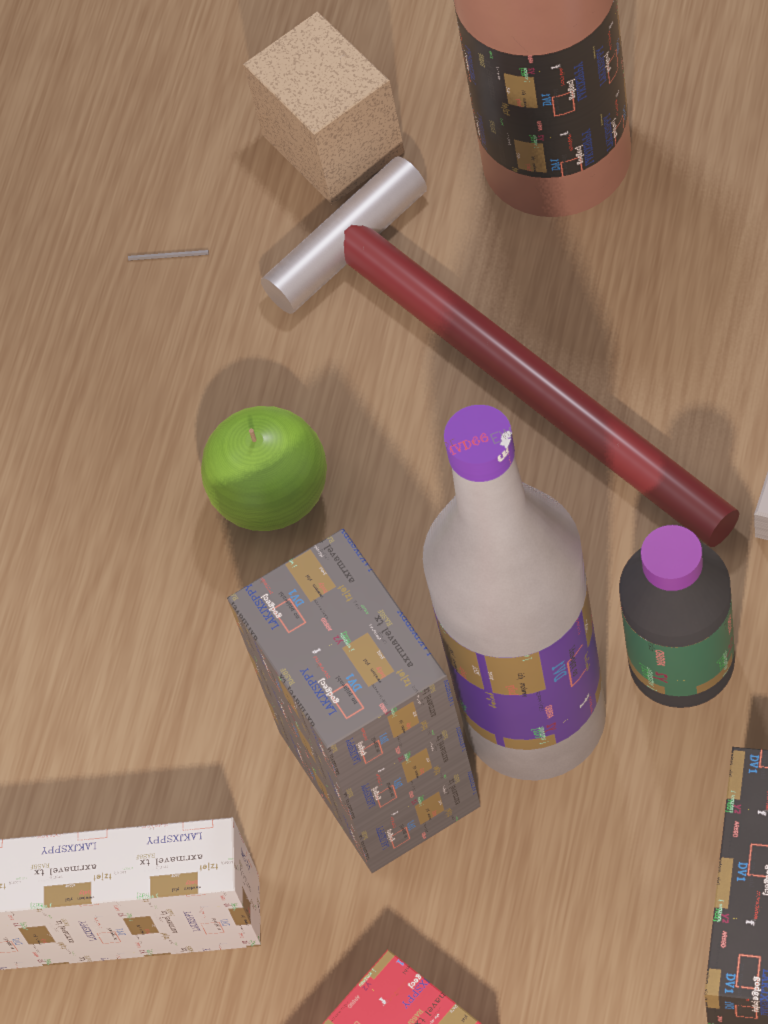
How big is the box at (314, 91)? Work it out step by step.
True size ≈ 9.8 cm
Edges: (277, 40), (374, 173)
Size in the image = √((374 - 277)² + (173 - 40)²) = 165 px
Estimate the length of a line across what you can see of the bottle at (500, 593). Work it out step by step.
True size ≈ 7.5 cm
Edges: (432, 604), (586, 580)
Size in the image = √((586 - 432)² + (604 - 580)²) = 156 px
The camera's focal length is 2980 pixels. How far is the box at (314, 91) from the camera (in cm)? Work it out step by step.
Depth = focal length · true size / size in the image = 2980 · 9.8 / 165 = 177.0 cm
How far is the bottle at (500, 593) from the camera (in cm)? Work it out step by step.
Depth = focal length · true size / size in the image = 2980 · 7.5 / 156 = 143.3 cm
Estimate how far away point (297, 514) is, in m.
1.626
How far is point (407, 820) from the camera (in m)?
1.525
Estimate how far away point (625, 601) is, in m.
1.509
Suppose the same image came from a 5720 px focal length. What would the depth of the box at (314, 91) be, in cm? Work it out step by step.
Depth = focal length · true size / size in the image = 5720 · 9.8 / 165 = 339.7 cm
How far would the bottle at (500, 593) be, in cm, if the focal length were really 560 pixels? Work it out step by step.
Depth = focal length · true size / size in the image = 560 · 7.5 / 156 = 26.9 cm
